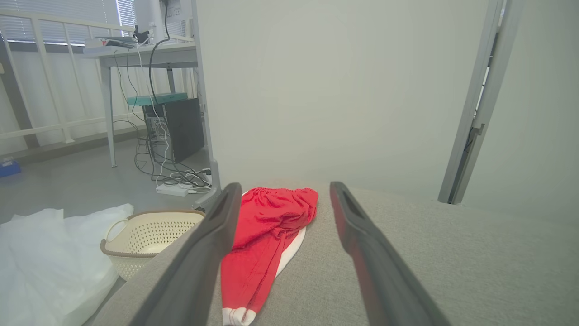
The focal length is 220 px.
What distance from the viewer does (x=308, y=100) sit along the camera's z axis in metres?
0.801

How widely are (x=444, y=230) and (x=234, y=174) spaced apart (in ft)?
2.947

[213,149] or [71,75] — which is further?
[71,75]

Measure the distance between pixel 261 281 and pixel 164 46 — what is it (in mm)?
1145

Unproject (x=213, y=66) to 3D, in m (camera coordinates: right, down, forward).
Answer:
(-0.316, -0.450, 0.917)

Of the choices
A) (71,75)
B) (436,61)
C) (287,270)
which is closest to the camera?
(287,270)

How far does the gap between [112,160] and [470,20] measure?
2164 mm

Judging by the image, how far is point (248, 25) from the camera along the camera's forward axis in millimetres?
793

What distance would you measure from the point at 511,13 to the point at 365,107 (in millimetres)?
419

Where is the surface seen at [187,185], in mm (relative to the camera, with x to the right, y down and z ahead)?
(-623, 71, 1359)

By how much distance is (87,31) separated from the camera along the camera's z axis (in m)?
1.981

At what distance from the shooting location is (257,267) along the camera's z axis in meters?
0.290

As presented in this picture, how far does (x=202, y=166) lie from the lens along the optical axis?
5.760 ft

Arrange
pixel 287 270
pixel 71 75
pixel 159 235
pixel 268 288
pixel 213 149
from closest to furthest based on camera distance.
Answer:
pixel 268 288, pixel 287 270, pixel 159 235, pixel 213 149, pixel 71 75

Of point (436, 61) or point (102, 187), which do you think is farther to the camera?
point (102, 187)

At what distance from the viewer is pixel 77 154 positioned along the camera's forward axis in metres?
1.981

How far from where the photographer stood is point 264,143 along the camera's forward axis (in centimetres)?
94.7

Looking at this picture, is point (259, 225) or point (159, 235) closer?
point (259, 225)

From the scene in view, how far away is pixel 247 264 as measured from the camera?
0.296 metres

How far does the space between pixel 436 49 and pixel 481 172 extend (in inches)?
15.46

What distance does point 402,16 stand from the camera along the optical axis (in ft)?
1.972

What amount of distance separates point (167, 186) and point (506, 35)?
1597 millimetres

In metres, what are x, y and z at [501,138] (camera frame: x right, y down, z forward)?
(0.610, -0.104, 0.613)
